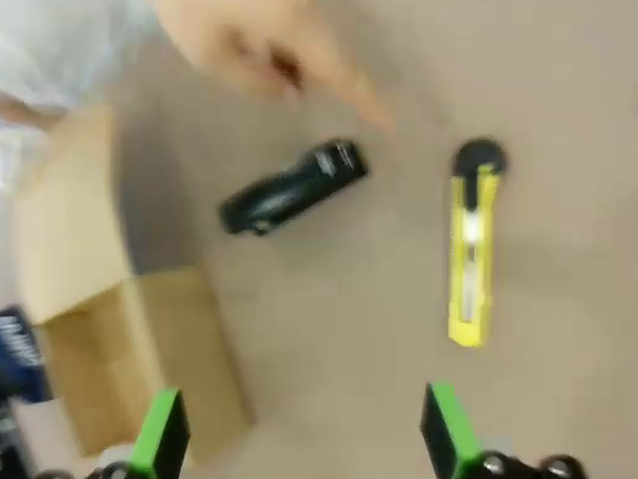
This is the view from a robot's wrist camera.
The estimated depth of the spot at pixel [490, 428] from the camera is 12.0 in.
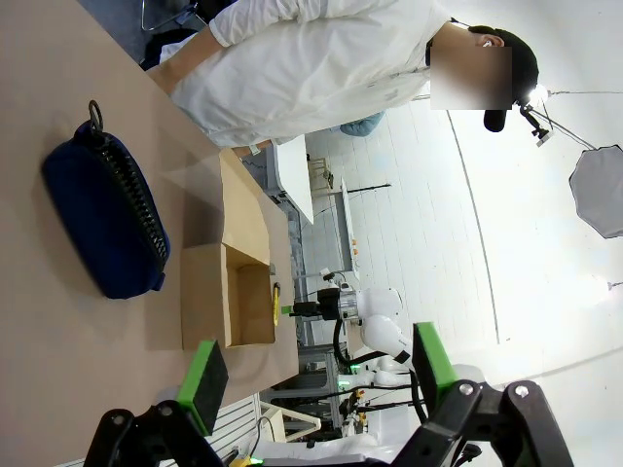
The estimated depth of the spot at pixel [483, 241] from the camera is 164.5 in.
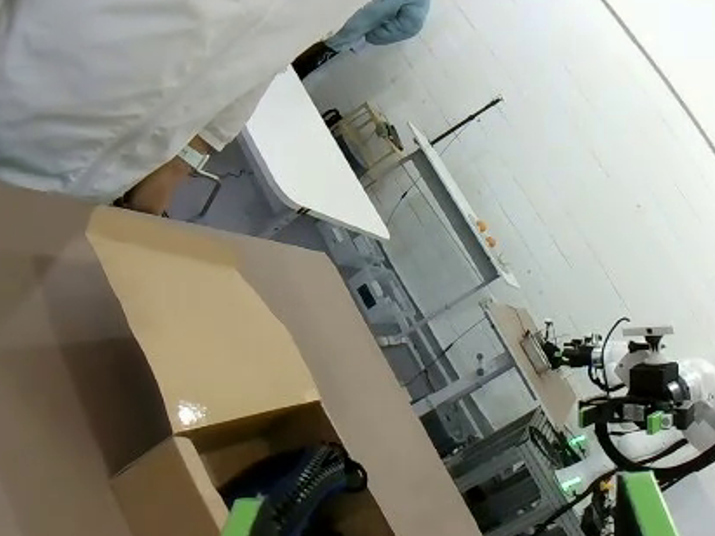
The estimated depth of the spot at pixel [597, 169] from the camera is 159.5 in.
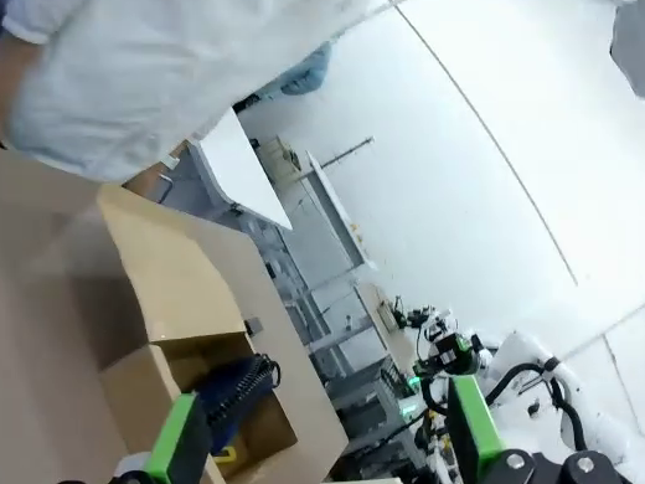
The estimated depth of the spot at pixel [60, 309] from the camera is 16.8 in.
